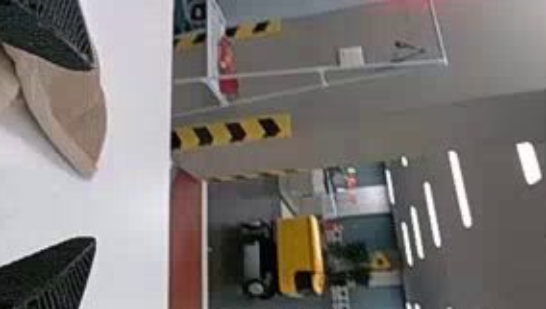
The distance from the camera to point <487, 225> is 208 inches.
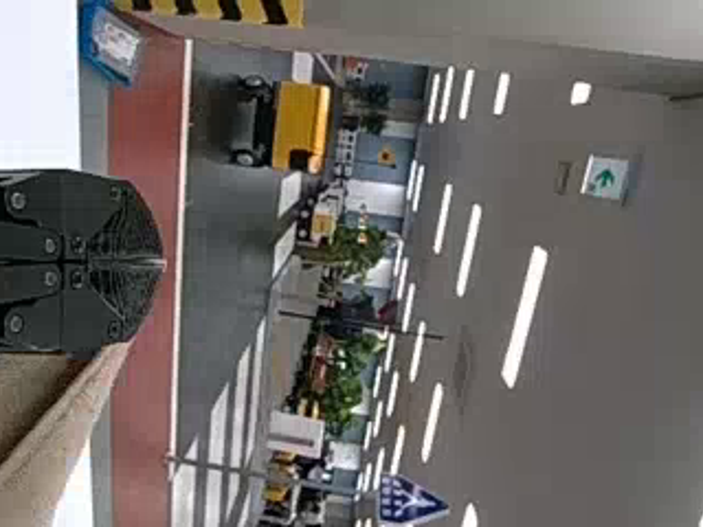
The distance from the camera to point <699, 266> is 89 inches.
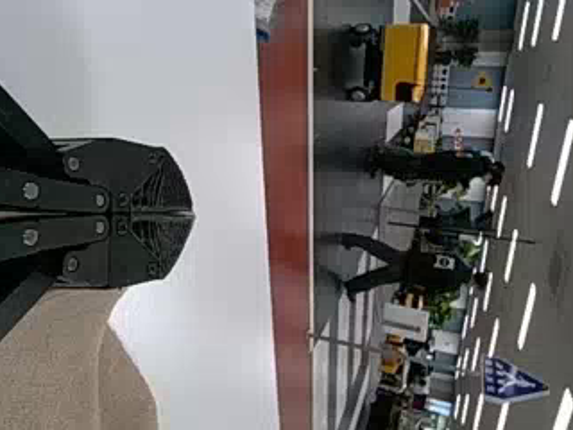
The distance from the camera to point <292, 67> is 105 inches.
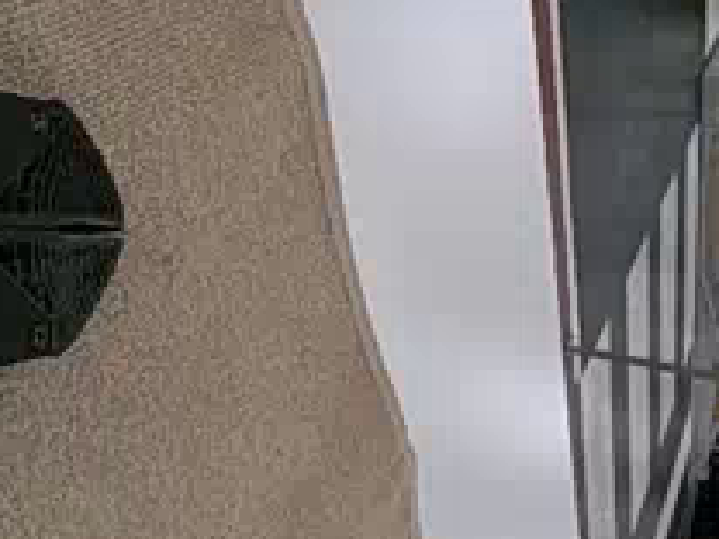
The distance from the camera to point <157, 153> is 9 inches.
